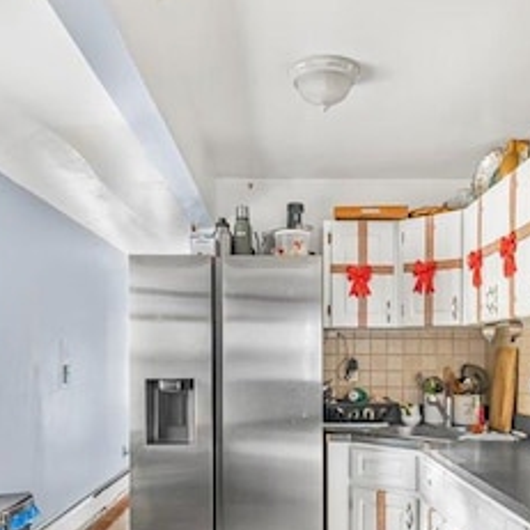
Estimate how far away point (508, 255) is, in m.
2.801
